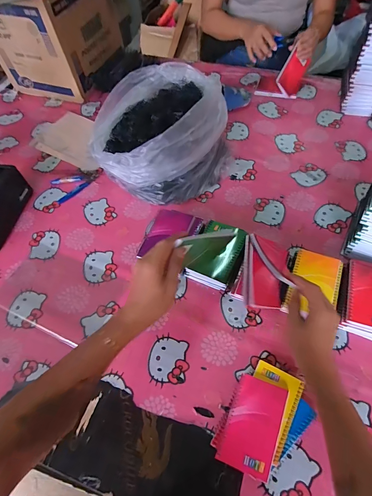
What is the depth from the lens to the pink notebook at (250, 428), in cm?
47.9
